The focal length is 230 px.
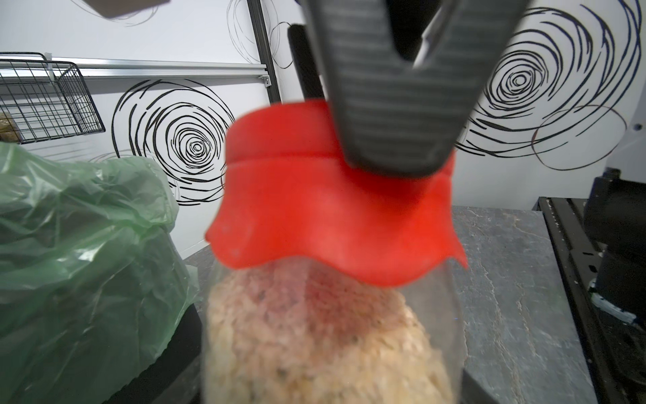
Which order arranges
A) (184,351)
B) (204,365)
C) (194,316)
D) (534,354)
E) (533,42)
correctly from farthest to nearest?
(533,42), (534,354), (194,316), (184,351), (204,365)

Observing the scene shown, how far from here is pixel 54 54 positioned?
1.361 ft

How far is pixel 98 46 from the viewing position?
1.508ft

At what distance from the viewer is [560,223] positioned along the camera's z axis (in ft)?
1.347

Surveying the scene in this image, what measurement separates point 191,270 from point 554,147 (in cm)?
66.3

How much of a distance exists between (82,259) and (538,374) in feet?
1.188

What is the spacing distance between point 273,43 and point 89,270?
82.9cm

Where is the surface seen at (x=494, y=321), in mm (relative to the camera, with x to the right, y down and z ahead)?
(210, 133, 273)

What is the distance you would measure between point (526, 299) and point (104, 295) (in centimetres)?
42.0

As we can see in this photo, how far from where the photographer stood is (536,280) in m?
0.313

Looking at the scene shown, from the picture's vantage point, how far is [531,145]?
1.568ft

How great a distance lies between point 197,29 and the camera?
0.602 meters

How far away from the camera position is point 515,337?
0.253 metres

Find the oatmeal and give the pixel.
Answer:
(314,332)

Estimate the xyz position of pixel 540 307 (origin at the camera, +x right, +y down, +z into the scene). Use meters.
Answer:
(0.270, 0.119, 0.277)

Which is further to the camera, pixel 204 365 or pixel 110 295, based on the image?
pixel 110 295

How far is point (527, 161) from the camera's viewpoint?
490mm

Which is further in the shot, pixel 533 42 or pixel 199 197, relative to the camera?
pixel 199 197
